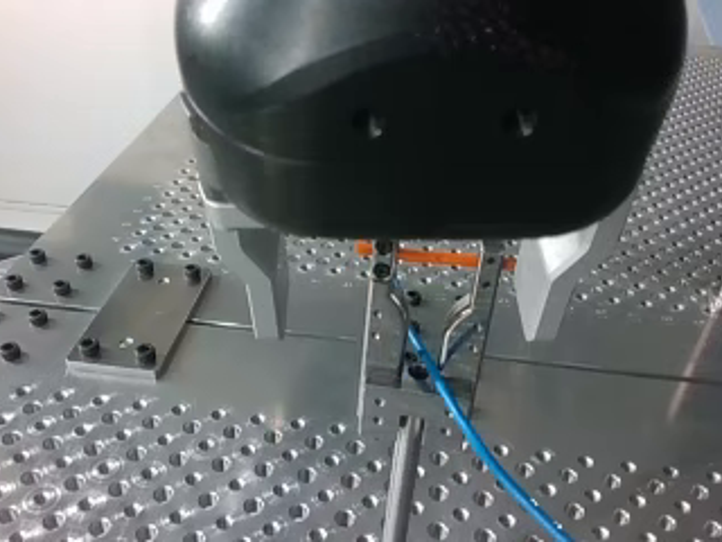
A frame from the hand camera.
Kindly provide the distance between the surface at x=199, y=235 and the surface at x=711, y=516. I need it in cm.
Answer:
Approx. 34.7 centimetres.
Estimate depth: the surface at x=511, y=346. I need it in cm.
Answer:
Approx. 39.6 centimetres.
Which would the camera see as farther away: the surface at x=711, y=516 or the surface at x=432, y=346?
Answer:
The surface at x=432, y=346.
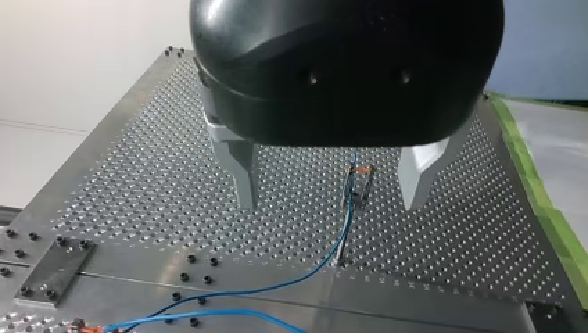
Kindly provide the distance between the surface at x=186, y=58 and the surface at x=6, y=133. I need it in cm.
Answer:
Approx. 129.1 centimetres.
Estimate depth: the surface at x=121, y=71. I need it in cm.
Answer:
Approx. 164.7 centimetres.
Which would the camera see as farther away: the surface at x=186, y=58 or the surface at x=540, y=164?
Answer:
The surface at x=186, y=58.
